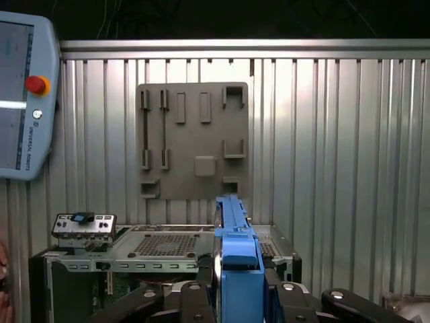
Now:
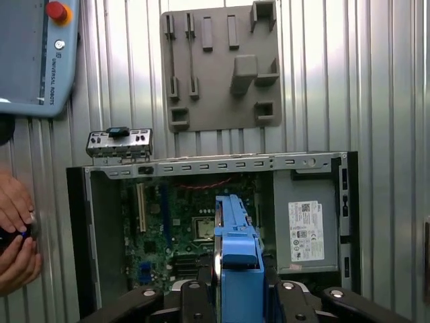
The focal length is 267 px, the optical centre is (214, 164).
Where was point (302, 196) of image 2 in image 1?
hidden
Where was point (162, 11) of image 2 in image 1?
[139, 82]
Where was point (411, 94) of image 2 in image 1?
[374, 174]
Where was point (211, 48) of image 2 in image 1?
[183, 123]
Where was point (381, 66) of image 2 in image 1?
[347, 146]
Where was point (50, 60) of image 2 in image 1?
[27, 128]
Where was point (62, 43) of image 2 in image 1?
[40, 113]
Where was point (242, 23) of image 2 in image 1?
[214, 100]
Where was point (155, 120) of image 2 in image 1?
[128, 186]
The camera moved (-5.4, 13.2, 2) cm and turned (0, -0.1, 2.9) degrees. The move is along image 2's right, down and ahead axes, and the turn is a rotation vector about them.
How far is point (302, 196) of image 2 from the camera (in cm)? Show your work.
Same point in image 1: hidden, so can't triangulate
Estimated depth ≈ 33.8 cm
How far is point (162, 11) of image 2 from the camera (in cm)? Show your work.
Same point in image 1: (139, 82)
Lens distortion: small
With the camera's turn undone = (139, 82) rotated by (0, 0.1, -2.9) degrees = (135, 86)
Parallax in y = 86 − 11 = 75 px
Pixels from centre = 86 − 164 = -78 px
Depth = (focal length × move down − pixels from centre × move ahead) / parallax = (267 × 13.2 − (-78) × 2) / 75 = (3524.4 − (-156)) / 75 = 3680.4 / 75 = 49.1 cm
